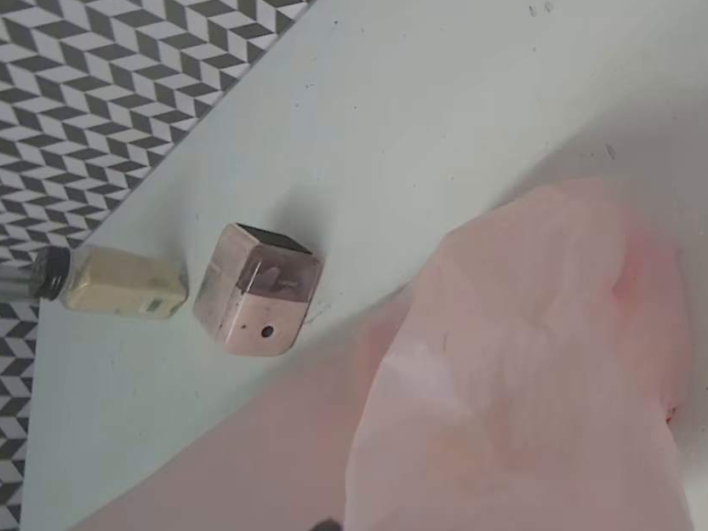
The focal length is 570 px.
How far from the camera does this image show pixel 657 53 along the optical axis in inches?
10.90

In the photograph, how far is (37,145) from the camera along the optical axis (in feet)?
2.42

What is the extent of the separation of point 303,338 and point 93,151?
1.312 ft

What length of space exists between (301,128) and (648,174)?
33.5cm

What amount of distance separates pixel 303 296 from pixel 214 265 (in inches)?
2.61

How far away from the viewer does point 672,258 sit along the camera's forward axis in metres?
0.25

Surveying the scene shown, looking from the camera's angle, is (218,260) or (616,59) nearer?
(616,59)

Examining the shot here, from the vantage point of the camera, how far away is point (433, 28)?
427 millimetres

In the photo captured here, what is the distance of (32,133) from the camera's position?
2.380 feet

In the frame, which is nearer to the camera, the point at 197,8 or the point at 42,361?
the point at 197,8

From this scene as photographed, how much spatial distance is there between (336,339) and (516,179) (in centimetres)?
18.0

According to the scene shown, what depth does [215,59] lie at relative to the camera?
0.66 meters

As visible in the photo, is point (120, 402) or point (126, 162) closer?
point (120, 402)

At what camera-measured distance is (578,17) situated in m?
0.32

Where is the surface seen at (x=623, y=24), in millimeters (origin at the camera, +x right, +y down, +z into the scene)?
(154, -133, 297)

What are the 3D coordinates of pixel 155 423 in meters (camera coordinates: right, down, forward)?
(-0.166, 0.135, 0.633)

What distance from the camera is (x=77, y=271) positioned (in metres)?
0.59

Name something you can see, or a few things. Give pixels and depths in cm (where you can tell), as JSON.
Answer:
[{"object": "bag", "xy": [522, 397]}, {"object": "pink box", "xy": [258, 287], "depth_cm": 46.3}, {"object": "black-lidded jar", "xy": [115, 282], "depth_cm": 60.5}]
